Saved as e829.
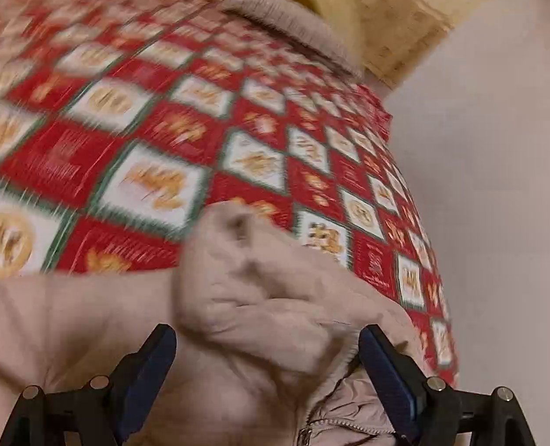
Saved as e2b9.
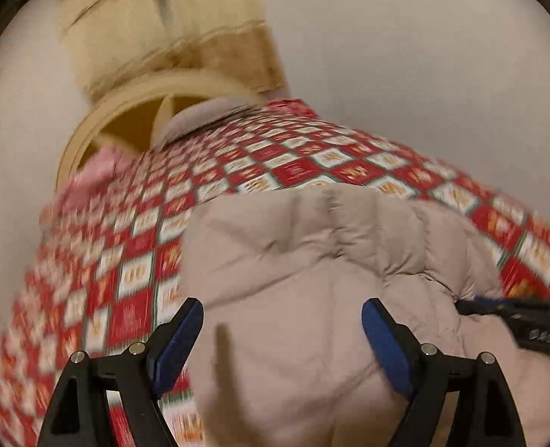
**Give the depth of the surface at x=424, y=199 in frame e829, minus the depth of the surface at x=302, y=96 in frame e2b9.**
-0.8ft

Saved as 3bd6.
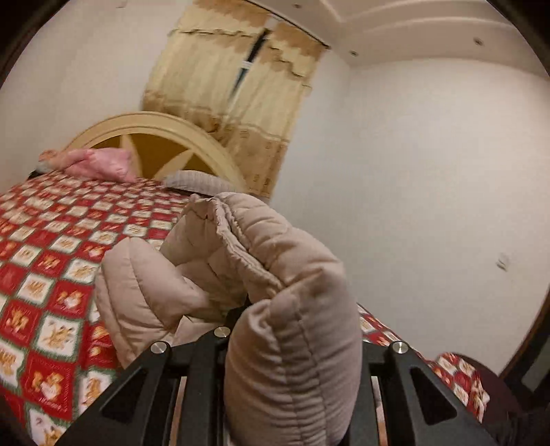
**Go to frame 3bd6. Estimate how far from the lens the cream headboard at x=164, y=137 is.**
approximately 4.6ft

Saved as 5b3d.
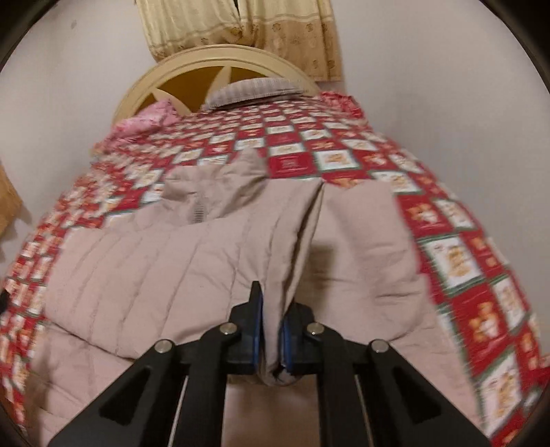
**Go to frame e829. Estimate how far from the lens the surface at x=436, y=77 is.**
approximately 4.2ft

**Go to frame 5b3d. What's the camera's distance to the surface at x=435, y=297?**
approximately 0.5ft

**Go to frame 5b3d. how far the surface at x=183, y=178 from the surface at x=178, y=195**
approximately 0.1ft

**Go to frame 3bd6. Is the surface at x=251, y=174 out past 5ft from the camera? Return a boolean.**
true

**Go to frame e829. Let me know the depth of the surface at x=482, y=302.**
approximately 3.2ft

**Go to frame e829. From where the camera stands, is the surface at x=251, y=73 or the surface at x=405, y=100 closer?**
the surface at x=251, y=73

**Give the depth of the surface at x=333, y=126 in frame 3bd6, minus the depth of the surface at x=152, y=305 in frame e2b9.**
5.8ft

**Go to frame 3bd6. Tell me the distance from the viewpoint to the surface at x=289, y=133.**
approximately 6.1ft

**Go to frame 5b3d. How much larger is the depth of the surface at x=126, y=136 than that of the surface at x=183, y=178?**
approximately 2.3ft

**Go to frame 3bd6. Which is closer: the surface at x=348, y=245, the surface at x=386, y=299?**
the surface at x=386, y=299

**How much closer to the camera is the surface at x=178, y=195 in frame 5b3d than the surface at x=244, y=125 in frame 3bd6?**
4.5ft

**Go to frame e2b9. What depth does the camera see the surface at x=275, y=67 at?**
approximately 4.8ft

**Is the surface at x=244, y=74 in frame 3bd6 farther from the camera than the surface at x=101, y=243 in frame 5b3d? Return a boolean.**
true

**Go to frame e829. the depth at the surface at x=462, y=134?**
approximately 4.3ft

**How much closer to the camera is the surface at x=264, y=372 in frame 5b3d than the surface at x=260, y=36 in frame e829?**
2.2ft

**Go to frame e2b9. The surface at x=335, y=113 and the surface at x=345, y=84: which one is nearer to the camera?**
the surface at x=345, y=84

